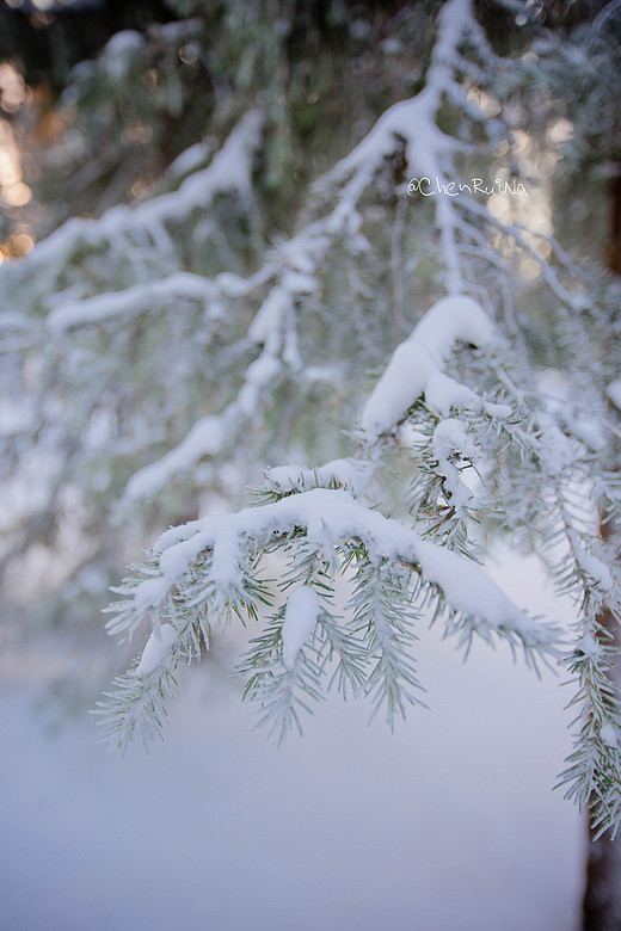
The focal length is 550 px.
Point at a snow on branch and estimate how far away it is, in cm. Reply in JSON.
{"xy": [312, 542], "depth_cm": 26.1}
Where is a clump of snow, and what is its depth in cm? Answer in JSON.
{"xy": [129, 301], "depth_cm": 55.9}
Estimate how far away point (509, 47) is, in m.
0.627
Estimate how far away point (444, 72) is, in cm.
51.8
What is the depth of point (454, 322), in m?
0.370
